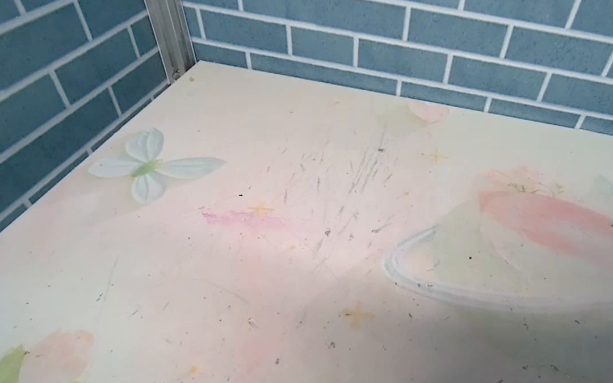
Depth comparison between the surface at (102, 281) and the wall at pixel (575, 50): which is farther? Answer in a sentence.
Answer: From the camera's viewpoint, the farther of the surface at (102, 281) and the wall at pixel (575, 50) is the wall at pixel (575, 50).
Depth of the surface at (570, 189) from the viewer? Answer in a sentence.
Answer: Looking through the camera, the surface at (570, 189) is about 36.8 cm away.
How do the surface at (530, 375) and the surface at (434, 72) compare, which is closer to the camera? Answer in a sentence.
Answer: Comparing the surface at (530, 375) with the surface at (434, 72), the nearer to the camera is the surface at (530, 375).
How far does the camera sit from the surface at (548, 360)? Answer in a sentence.
Answer: In this image, the depth of the surface at (548, 360) is roughly 22.8 cm.
In this image, is the surface at (570, 23) over 29 cm away from the camera? (Y/N)
Answer: Y.
